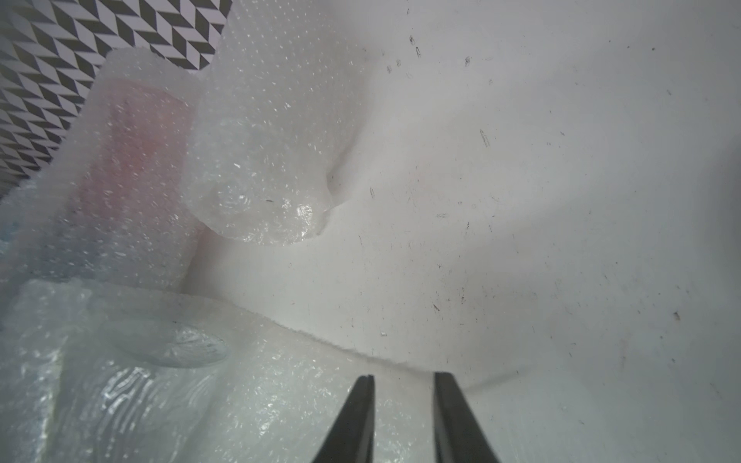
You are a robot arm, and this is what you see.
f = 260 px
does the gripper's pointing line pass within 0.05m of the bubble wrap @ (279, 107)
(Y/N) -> N
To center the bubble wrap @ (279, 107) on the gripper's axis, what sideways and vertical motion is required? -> 7.6cm to the left; 8.2cm up.
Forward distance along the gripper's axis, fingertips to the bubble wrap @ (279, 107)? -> Approx. 14.1cm.
